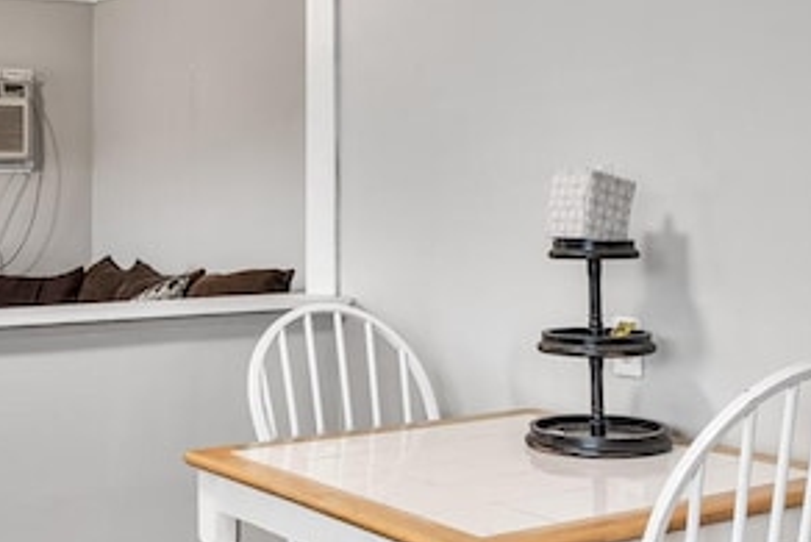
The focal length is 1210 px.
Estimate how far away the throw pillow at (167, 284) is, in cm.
473.8
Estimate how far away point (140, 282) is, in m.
5.670
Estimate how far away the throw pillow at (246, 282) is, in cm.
403.5
